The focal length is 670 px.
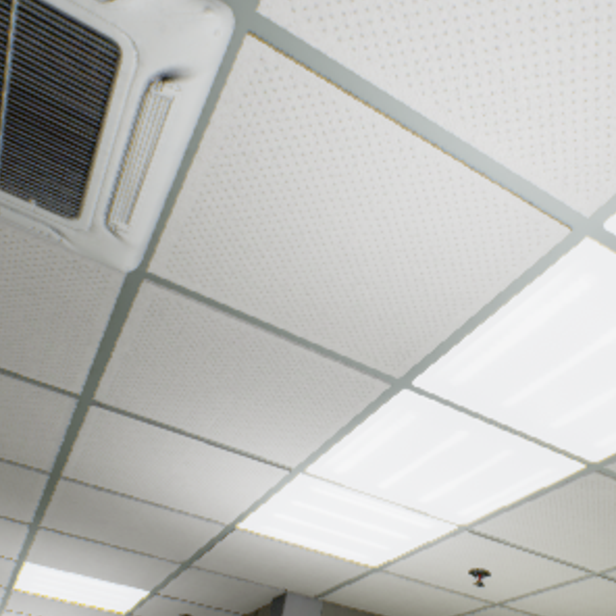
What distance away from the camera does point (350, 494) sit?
3.37 meters

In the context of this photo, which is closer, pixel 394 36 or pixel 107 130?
pixel 394 36

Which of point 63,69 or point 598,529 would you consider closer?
point 63,69

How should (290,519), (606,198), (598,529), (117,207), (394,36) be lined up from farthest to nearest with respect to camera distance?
(290,519)
(598,529)
(117,207)
(606,198)
(394,36)

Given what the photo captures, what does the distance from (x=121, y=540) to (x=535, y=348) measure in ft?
11.2

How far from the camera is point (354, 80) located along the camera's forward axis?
1609 millimetres

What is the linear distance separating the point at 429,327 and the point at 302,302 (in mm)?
429

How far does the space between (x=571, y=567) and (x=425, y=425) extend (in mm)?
1785

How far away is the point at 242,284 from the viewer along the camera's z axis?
2.24 metres

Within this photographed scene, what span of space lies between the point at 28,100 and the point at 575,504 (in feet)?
8.92

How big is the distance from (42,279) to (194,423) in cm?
94

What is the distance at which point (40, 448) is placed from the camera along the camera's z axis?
3.56 m

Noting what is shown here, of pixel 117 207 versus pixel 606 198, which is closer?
pixel 606 198

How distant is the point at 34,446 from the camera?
3558 mm

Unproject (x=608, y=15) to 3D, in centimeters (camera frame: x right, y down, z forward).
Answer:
(62, -59, 134)

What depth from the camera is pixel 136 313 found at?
2484 mm

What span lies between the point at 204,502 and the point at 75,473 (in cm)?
68

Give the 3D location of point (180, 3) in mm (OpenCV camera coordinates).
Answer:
(-244, -618, 1527)

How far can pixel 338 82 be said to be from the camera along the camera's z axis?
63.9 inches

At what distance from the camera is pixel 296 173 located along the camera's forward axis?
1841 millimetres

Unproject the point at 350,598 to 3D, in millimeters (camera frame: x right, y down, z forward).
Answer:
(333, 2204, 4839)

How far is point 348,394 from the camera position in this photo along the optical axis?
2628mm

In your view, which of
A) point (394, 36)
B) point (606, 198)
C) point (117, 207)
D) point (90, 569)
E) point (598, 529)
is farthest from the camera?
point (90, 569)
